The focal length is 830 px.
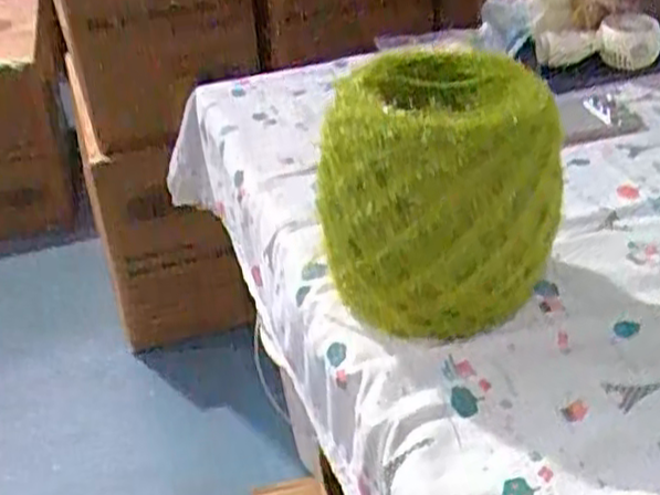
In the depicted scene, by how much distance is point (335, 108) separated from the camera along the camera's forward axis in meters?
0.534

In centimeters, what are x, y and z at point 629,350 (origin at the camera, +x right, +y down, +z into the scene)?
(19.8, 6.8, 54.5)

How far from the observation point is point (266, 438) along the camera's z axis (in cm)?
163.7

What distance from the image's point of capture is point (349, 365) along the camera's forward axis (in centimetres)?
55.7

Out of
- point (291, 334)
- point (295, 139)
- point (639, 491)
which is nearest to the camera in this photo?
point (639, 491)

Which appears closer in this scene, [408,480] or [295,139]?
[408,480]

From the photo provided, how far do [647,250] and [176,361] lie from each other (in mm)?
1322

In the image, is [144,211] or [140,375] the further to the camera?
[140,375]

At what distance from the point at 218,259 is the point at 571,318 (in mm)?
1055

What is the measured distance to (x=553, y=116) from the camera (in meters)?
0.503

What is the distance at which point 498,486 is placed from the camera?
458 millimetres

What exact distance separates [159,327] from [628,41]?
3.946ft

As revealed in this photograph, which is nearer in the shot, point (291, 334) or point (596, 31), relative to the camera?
point (291, 334)

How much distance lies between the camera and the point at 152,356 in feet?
6.020

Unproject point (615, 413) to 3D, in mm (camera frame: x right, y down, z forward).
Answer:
(173, 101, 500)

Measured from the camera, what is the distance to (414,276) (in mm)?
517

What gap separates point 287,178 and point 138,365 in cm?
117.9

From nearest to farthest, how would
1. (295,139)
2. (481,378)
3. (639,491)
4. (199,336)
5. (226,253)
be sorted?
(639,491)
(481,378)
(295,139)
(226,253)
(199,336)

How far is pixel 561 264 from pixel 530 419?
0.163m

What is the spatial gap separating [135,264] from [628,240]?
1291mm

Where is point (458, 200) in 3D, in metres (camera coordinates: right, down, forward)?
(0.075, -0.028, 0.487)

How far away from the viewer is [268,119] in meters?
0.863

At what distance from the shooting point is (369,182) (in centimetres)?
51.5
